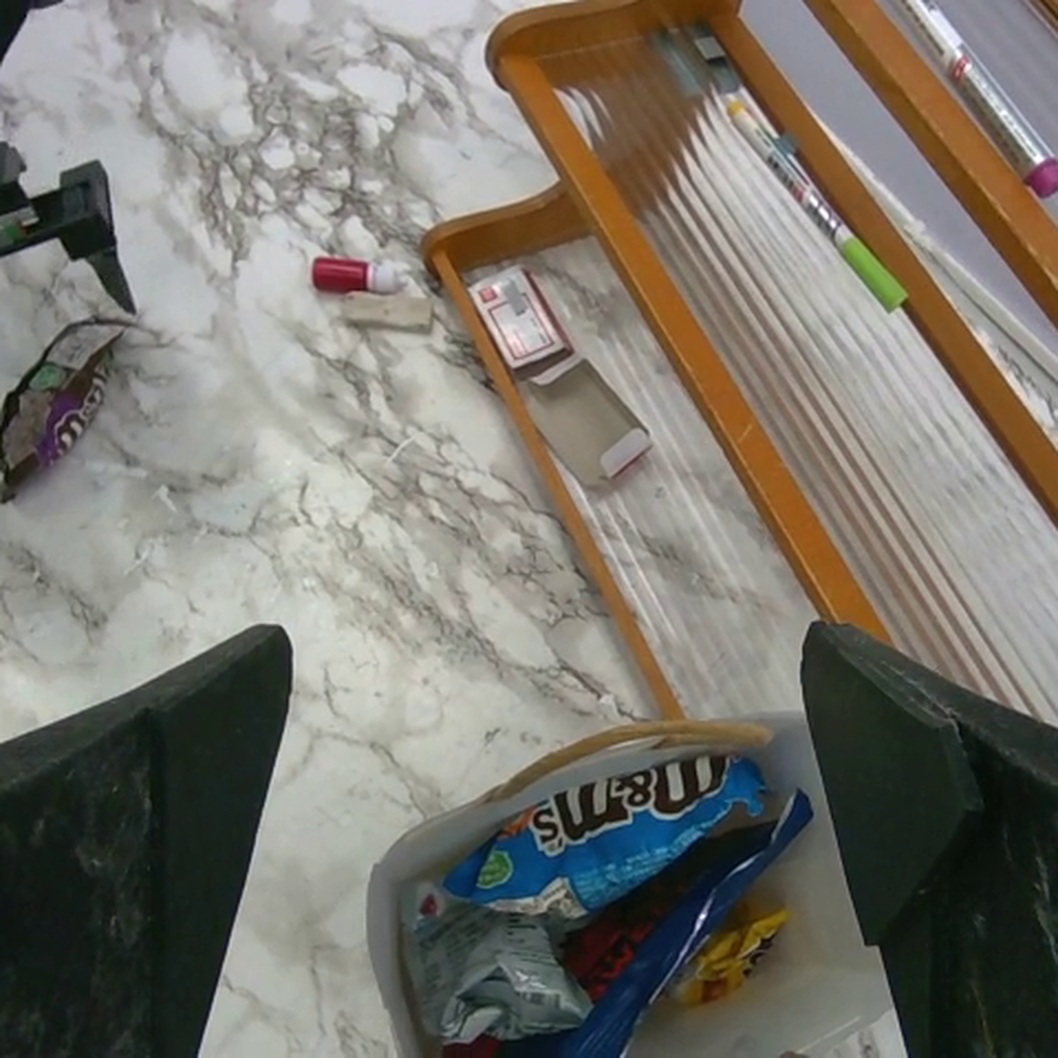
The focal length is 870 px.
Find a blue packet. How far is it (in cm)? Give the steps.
Pixel: (589, 843)
Edges: (483, 903), (743, 759)
Apparent size = √((743 − 483)² + (903 − 759)²) = 297 px
Real size ≈ 10.7 cm
Depth = focal length × real size / apparent size = 870 × 10.7 / 297 = 31.3 cm
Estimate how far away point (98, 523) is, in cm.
47.6
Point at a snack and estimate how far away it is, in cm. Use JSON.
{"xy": [481, 964], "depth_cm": 30.7}
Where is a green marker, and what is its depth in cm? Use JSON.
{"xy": [882, 285], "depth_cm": 41.2}
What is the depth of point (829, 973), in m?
0.313
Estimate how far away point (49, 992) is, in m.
0.080
